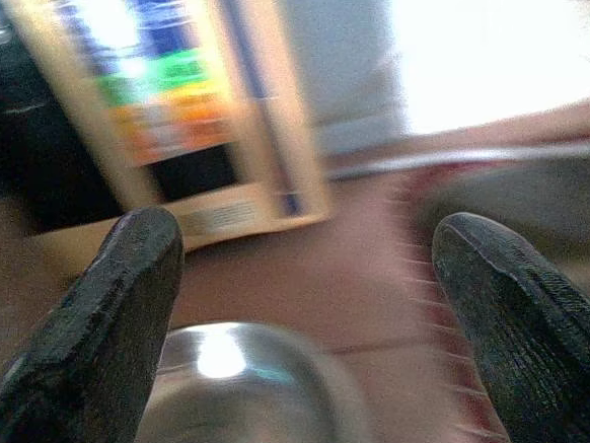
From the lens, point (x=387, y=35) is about 0.388 meters away.
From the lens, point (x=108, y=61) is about 0.241 meters away.
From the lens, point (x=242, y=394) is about 0.213 meters away.
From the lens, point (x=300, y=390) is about 0.201 meters away.
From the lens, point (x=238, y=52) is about 0.242 meters away.
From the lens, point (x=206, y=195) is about 0.287 meters away.
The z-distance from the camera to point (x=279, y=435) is 0.192 meters.
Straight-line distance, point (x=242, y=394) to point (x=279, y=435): 0.030 meters.
